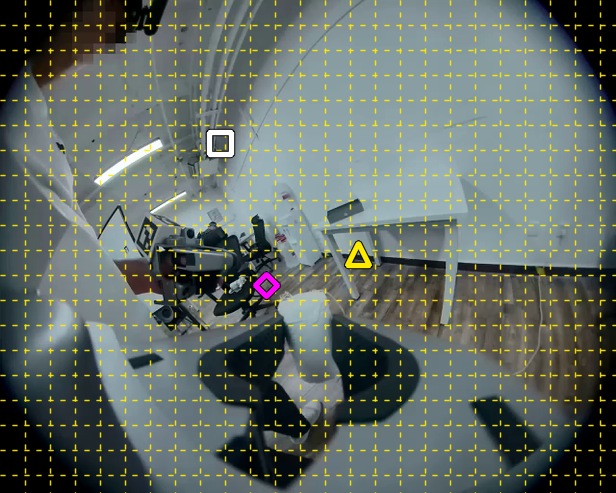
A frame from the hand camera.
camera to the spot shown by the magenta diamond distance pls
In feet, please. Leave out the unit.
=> 7.4
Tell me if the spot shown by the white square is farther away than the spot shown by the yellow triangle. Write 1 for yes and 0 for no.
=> 1
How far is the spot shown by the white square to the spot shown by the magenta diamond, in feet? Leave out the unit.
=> 10.4
